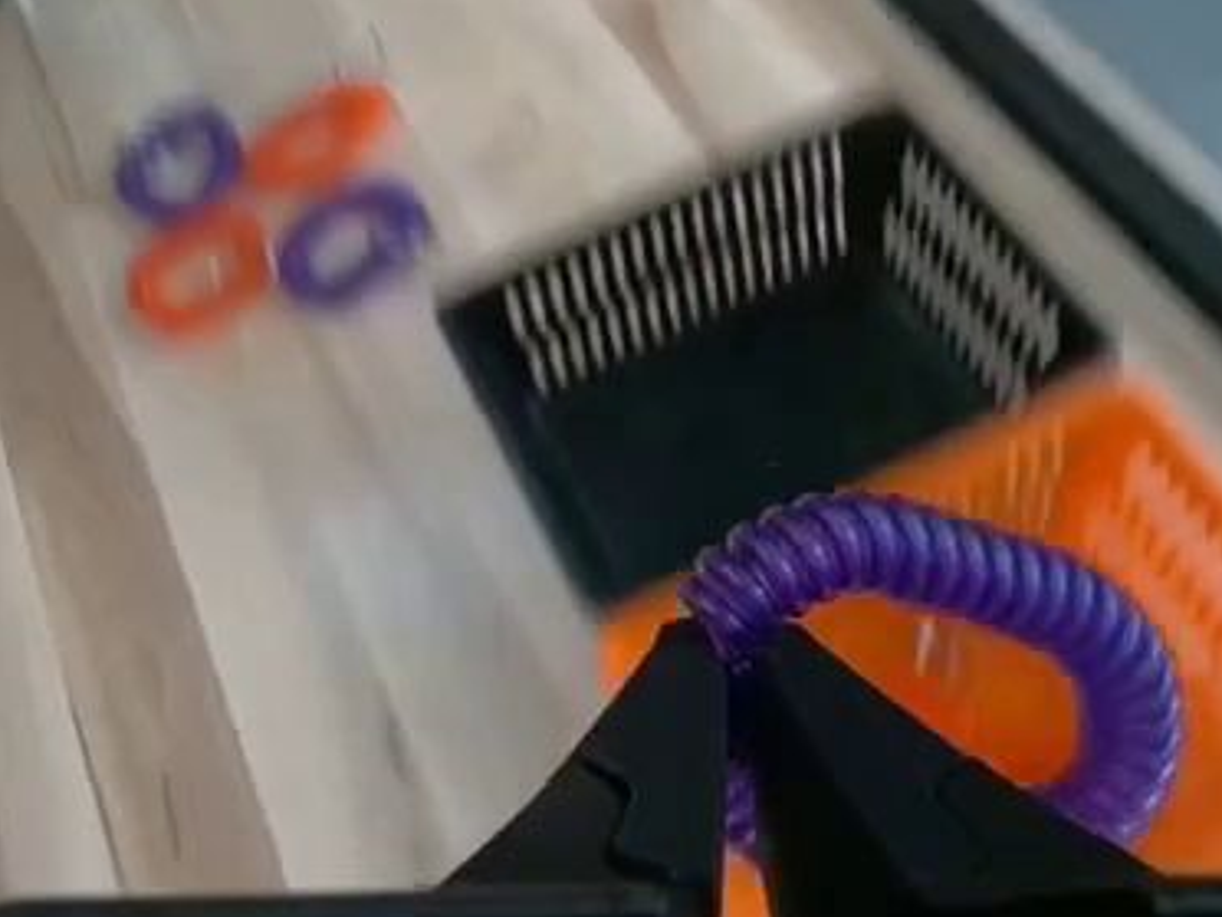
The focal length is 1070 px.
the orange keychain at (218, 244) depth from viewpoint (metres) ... 0.389
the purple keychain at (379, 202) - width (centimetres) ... 5.7
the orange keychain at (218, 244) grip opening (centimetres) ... 5.2
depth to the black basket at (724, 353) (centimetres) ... 34.4
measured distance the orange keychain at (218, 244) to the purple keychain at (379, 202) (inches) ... 2.4
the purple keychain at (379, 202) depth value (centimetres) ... 39.0
